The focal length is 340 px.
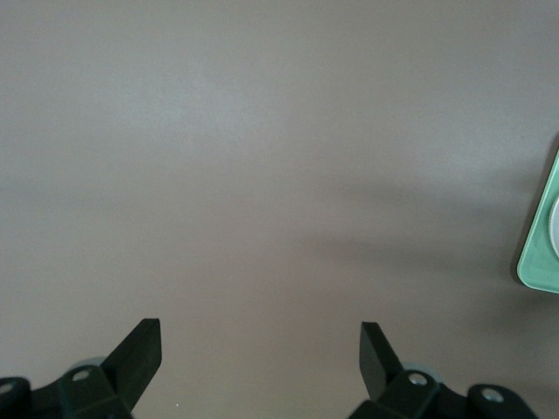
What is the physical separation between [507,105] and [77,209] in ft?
2.35

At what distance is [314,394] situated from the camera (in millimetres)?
619

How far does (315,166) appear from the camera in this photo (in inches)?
21.35

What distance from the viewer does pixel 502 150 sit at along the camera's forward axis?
525mm

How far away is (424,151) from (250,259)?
333mm

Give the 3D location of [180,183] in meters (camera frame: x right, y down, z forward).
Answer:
(-0.168, -0.049, 0.557)

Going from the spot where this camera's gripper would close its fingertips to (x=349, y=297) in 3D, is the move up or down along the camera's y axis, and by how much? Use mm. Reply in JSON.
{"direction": "down", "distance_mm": 82}

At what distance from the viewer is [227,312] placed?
1.955 feet

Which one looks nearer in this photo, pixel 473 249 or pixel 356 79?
pixel 356 79

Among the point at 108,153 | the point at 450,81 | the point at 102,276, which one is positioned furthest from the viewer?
the point at 102,276

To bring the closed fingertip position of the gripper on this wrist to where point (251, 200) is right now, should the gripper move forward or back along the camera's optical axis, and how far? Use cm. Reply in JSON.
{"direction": "forward", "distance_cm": 39.3}

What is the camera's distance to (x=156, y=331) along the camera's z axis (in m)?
0.15

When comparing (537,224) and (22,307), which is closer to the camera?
(537,224)

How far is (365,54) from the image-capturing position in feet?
1.67

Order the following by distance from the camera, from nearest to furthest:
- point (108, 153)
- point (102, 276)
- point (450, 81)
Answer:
point (450, 81)
point (108, 153)
point (102, 276)

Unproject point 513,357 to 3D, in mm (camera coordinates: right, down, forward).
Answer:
(404, 253, 588)

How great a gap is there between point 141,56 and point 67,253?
1.173 feet

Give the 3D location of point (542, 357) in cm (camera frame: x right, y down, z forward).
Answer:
(45.4, 25.1, 58.5)

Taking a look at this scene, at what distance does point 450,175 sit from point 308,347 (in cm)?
37.7

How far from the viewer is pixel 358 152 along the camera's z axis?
21.07 inches

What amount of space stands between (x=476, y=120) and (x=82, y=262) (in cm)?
69.4

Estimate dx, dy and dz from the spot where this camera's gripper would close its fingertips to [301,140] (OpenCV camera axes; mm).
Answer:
(41, -177, 372)

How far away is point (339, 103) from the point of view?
0.52 m

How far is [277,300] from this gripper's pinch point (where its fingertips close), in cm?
43.3

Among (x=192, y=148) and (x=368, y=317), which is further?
(x=368, y=317)

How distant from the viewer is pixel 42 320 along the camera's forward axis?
2.016 feet

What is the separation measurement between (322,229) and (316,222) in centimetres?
1.6
